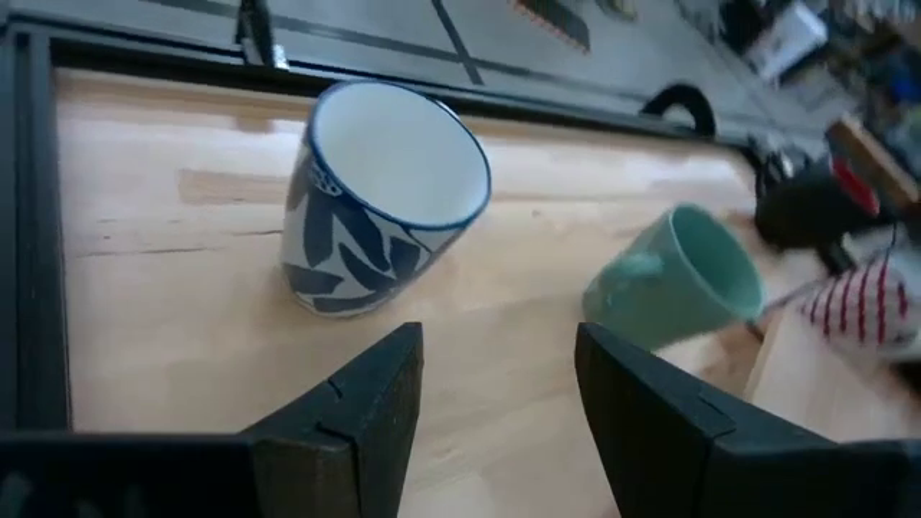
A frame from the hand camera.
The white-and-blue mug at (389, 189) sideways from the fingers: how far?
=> left 5.1 centimetres
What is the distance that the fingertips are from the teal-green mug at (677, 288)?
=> 22.3 centimetres
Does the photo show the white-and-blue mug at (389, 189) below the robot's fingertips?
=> no
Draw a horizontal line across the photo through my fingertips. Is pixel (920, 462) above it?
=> no
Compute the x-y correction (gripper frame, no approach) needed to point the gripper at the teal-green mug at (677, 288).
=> right 12.4 centimetres, then down 6.0 centimetres
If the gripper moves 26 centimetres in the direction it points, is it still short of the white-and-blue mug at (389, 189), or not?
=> no
